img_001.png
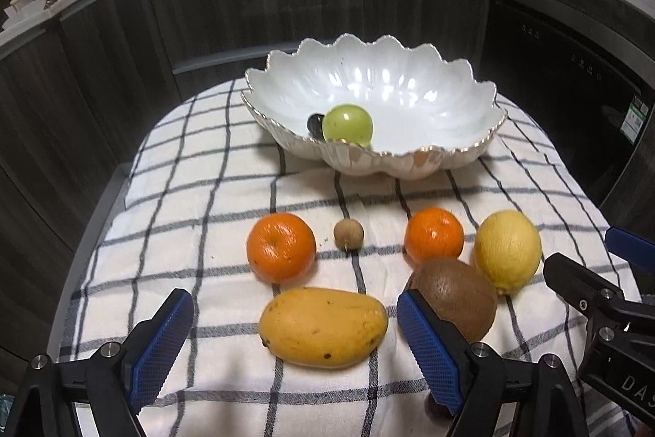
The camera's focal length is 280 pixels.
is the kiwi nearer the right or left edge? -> right
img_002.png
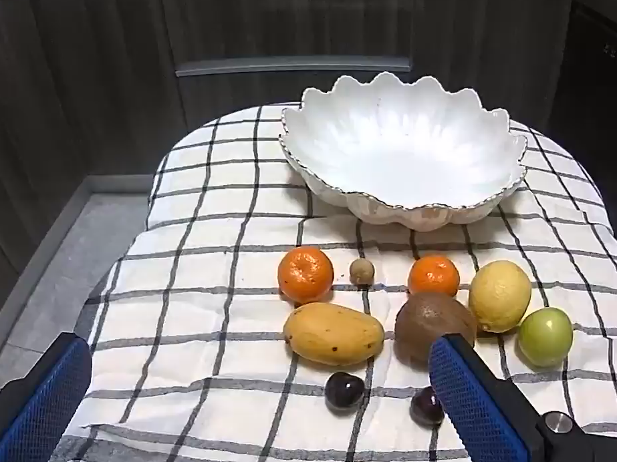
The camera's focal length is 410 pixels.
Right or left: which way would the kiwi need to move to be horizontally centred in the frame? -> left
